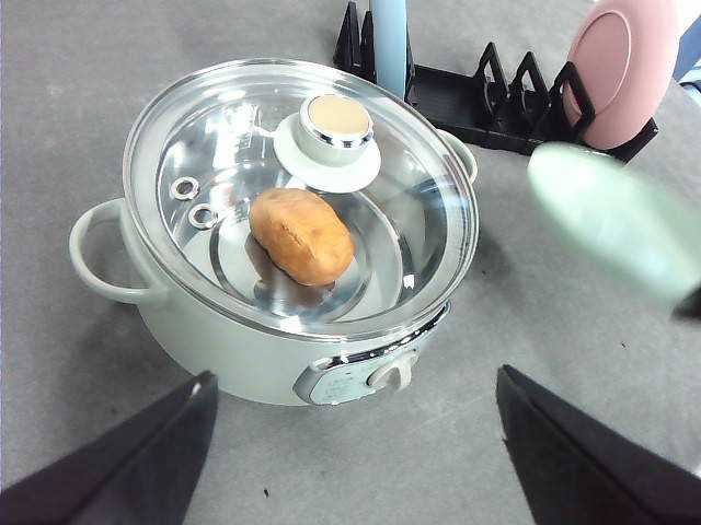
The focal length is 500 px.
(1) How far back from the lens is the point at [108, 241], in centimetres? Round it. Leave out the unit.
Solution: 43
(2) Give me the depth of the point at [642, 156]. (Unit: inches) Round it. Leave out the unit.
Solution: 29
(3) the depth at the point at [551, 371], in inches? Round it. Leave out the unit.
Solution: 19
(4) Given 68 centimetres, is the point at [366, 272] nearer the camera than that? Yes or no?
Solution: yes
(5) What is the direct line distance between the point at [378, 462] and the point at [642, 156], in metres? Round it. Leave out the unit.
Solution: 0.62
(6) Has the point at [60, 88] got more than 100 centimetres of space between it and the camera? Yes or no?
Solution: no
